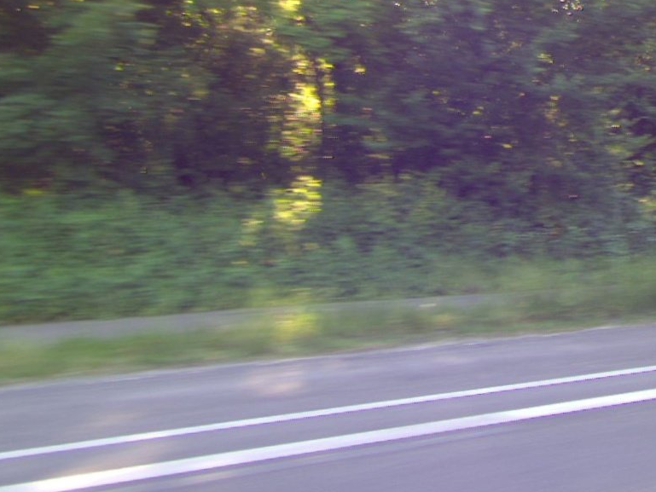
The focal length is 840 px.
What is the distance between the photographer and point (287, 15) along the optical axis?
14.4 metres

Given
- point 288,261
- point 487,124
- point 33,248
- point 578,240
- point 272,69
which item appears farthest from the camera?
point 272,69

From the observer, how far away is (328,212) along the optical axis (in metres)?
14.0

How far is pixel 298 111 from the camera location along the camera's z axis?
2152 cm

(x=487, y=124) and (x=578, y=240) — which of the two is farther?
(x=578, y=240)

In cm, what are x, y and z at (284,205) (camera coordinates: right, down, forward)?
(-66, -63, 1400)

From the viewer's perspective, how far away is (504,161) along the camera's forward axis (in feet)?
48.7

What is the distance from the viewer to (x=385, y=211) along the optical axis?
13910 mm

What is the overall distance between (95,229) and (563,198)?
7959mm

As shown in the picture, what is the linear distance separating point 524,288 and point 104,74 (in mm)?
7678

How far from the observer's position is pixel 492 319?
30.6ft

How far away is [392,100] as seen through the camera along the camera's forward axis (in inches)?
601

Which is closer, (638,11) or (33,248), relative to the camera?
(33,248)

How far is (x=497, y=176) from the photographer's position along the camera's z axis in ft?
50.2

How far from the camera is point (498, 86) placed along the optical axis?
1413 centimetres

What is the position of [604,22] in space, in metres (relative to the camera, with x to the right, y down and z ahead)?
(4.61, -3.60, 13.34)

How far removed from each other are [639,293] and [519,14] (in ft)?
21.9

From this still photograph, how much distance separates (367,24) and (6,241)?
6777mm

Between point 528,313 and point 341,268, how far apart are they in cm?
416

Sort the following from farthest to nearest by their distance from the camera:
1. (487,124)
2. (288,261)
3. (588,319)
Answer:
(487,124)
(288,261)
(588,319)

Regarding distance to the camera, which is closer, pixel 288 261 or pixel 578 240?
pixel 288 261

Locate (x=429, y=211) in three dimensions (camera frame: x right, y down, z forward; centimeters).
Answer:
(174, -56, 1425)

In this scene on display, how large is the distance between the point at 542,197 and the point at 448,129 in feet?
8.15
